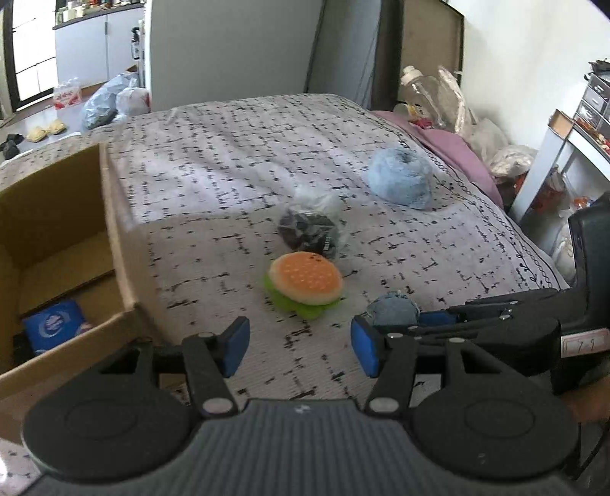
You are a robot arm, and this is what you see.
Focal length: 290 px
Q1. Taking the plush hamburger as the reference point, is the cardboard box seen at 71,235 to the right or to the left in the picture?
A. right
B. left
A1. B

Q2. Quick check: is the plush hamburger narrow enough for fingers that open to 1 inch?
A. Yes
B. No
A2. B

